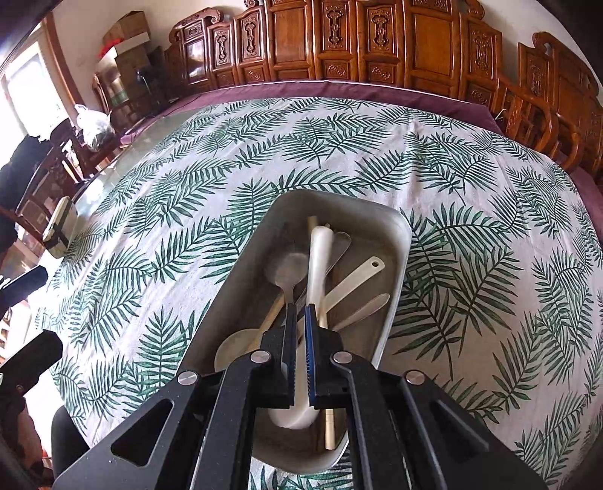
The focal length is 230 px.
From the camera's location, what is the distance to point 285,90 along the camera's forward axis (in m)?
0.848

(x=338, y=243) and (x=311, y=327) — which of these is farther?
(x=338, y=243)

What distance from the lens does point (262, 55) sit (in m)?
0.907

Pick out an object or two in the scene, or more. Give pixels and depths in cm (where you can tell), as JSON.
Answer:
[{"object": "white spoon", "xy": [319, 260], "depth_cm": 17.8}, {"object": "small white box", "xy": [58, 230]}, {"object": "grey metal tray", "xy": [396, 241], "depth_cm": 19.5}]

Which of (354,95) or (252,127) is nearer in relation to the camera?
(252,127)

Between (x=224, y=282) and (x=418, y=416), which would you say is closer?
(x=418, y=416)

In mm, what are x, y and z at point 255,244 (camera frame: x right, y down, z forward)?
(-36, -8, 189)

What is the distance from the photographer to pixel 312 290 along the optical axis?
172mm

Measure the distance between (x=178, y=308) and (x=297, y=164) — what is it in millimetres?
245

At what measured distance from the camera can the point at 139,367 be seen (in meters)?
0.184

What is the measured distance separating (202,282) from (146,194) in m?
0.261

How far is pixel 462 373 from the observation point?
0.143 meters

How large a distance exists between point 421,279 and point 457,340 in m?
0.069

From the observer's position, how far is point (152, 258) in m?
0.263

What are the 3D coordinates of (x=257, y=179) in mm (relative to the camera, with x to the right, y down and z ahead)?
(-60, -104, 311)

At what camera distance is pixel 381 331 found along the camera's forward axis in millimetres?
169

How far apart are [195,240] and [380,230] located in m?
0.213

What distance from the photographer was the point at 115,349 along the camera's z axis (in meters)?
0.196
